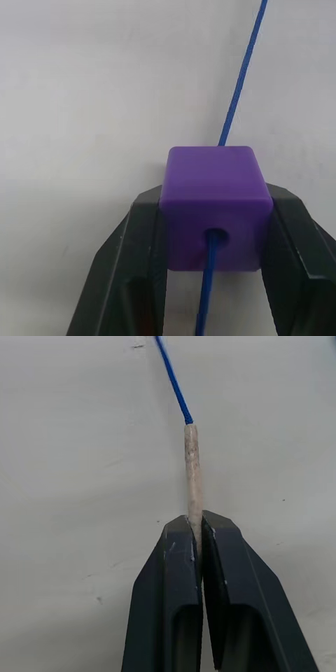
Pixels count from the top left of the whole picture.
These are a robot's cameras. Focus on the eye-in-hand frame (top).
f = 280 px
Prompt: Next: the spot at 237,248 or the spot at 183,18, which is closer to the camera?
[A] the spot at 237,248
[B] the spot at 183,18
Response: A

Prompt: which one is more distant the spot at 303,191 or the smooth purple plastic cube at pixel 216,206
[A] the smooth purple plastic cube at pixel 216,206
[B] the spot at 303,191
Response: B

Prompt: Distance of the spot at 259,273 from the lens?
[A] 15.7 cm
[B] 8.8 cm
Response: B

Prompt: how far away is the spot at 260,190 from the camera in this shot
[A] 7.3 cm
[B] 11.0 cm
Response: A

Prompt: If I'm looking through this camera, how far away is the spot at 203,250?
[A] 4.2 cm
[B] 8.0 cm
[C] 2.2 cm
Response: B

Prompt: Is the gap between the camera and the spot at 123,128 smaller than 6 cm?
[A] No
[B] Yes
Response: A

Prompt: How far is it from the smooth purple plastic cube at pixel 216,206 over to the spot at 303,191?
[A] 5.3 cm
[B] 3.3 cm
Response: A

